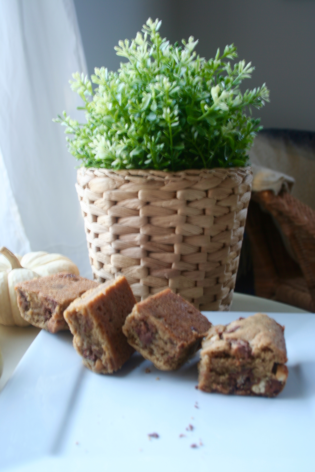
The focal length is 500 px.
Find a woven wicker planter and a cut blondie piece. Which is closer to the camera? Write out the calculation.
Woven wicker planter: pixel (167, 229), depth ≈ 34.8 cm
Cut blondie piece: pixel (102, 325), depth ≈ 30.7 cm
Depths: 30.7 < 34.8
Closer: cut blondie piece
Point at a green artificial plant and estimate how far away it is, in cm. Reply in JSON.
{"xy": [165, 109], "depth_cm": 31.1}
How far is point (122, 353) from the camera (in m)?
0.316
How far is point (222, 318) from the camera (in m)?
0.356
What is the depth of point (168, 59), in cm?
34.0
